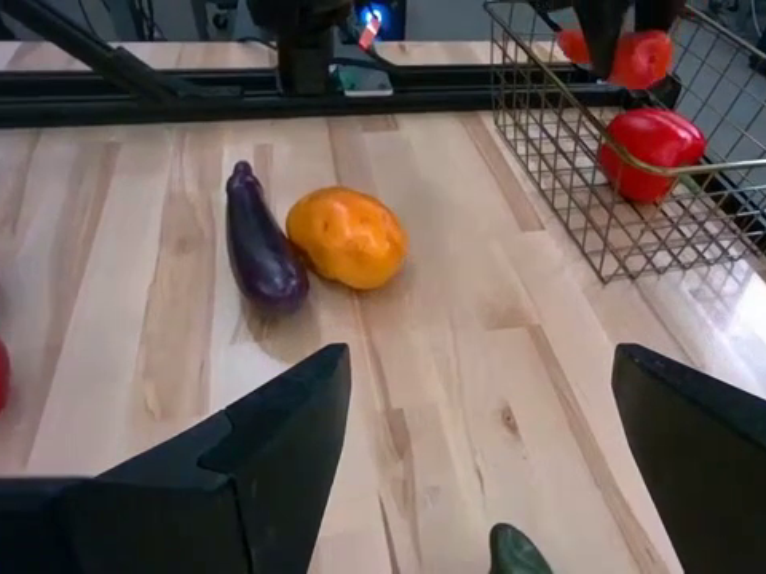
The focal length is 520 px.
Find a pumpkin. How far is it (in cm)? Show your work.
Location: (343, 228)
Endpoints: (306, 194), (390, 278)
Apparent size = sqrt((390 - 306)^2 + (278 - 194)^2) = 119 px
Real size: about 8.3 cm
Distance = focal length * real size / apparent size = 520 * 8.3 / 119 = 36.3 cm
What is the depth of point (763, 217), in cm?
46.2
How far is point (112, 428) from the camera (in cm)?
28.4
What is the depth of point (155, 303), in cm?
34.7
